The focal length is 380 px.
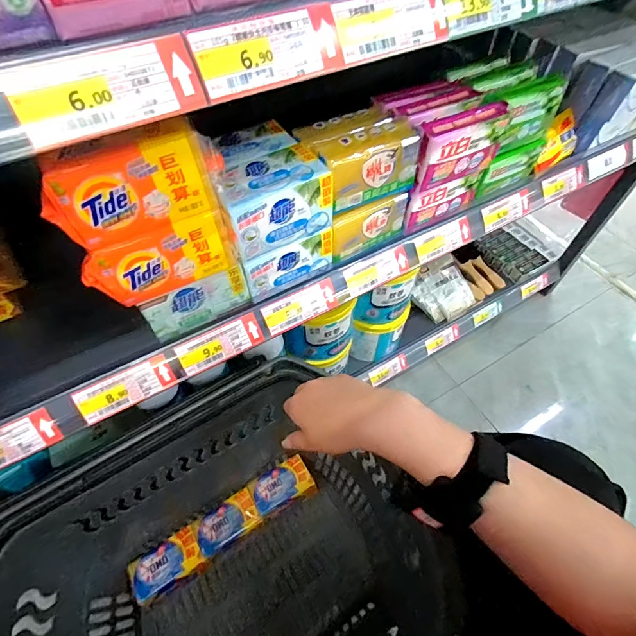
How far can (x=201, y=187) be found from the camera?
1.005 ft

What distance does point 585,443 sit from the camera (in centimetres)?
82.4

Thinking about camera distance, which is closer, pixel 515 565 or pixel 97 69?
pixel 97 69

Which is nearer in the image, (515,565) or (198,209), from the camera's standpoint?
(515,565)

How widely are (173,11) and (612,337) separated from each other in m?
1.196

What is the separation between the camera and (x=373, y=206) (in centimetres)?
43.0

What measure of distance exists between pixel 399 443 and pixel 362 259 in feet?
0.842

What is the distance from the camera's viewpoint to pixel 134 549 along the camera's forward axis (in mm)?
606

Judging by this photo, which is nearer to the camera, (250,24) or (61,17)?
(61,17)

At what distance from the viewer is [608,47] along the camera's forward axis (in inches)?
23.03

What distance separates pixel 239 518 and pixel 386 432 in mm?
464

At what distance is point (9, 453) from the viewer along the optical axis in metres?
0.361

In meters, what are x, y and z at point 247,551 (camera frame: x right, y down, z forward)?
(-0.129, 0.425, 0.686)

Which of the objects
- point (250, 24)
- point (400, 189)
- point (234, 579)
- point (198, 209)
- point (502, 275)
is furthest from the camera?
point (502, 275)

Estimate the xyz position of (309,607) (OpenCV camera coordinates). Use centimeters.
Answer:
(-1.4, 48.2, 62.7)

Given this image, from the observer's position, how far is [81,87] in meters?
0.199

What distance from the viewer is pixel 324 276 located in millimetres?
462

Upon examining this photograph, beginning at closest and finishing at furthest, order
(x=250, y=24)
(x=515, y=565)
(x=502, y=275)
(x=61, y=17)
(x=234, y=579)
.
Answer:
(x=61, y=17) → (x=250, y=24) → (x=515, y=565) → (x=234, y=579) → (x=502, y=275)

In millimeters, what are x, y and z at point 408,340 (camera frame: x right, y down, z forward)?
(196, 49, 818)

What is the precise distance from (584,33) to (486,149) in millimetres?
364

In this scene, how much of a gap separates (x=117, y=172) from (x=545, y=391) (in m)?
0.959

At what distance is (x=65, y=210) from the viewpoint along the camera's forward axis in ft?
0.879

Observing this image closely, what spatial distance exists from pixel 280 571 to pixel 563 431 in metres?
0.664
